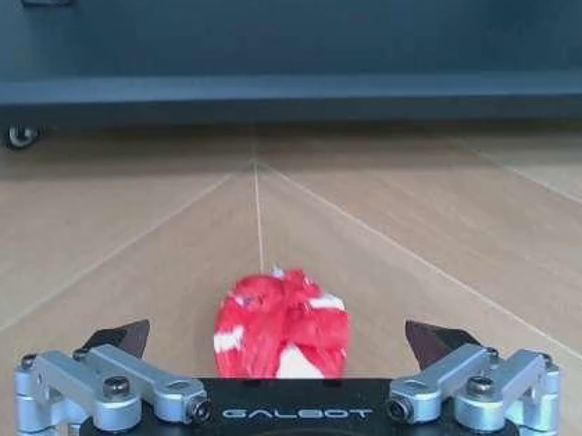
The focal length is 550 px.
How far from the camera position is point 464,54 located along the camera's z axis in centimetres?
41.5

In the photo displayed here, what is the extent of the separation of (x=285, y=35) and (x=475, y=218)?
20.1 cm

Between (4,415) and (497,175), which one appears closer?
(4,415)

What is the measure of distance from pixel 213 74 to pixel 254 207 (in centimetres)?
10.2

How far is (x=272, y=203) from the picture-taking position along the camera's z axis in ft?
1.346

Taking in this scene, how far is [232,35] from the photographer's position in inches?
16.18

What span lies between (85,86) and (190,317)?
0.553 feet

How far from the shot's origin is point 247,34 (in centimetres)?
41.4

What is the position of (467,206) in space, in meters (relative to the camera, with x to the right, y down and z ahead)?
(0.134, -0.009, 0.424)

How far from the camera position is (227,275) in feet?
1.178

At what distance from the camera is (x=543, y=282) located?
0.377m

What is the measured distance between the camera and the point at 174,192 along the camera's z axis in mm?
410

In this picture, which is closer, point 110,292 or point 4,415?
point 4,415

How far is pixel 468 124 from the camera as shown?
0.501 m

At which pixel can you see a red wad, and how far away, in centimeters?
[282,322], 29.5 centimeters

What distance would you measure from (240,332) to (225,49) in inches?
8.42

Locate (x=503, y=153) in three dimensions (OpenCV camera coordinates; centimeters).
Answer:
(18.1, -5.6, 47.5)

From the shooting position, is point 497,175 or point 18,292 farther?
point 497,175
